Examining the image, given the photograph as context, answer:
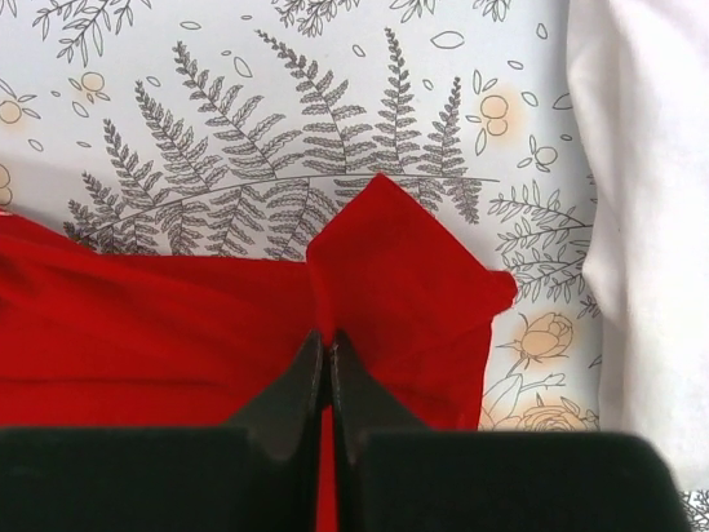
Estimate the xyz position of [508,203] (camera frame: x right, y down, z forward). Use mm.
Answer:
(53, -22, 179)

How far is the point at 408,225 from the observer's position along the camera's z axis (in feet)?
0.564

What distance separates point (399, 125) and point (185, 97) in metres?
0.075

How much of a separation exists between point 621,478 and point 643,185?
0.409 feet

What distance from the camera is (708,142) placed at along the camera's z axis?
5.19 inches

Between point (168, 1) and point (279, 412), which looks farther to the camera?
point (168, 1)

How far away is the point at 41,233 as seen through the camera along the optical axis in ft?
0.593

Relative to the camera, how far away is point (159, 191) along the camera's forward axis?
18.2 cm

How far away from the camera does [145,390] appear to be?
191 millimetres

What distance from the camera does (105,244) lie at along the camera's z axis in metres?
0.186

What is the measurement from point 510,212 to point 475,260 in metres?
0.023

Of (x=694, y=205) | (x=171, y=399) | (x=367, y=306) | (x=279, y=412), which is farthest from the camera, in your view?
(x=171, y=399)

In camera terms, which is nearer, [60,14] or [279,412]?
[279,412]

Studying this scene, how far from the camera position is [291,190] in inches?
7.11

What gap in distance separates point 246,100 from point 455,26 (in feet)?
0.243

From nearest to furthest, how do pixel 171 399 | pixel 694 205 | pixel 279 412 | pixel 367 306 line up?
1. pixel 279 412
2. pixel 694 205
3. pixel 367 306
4. pixel 171 399

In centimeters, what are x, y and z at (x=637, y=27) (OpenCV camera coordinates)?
(7.1, -6.0, 13.1)

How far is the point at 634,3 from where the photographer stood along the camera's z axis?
13.1 centimetres

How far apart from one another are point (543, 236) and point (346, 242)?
0.069 m

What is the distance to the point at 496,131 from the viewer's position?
0.574 feet

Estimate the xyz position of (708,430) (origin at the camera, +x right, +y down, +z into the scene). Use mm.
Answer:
(107, 50, 156)

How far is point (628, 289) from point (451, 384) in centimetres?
6.7
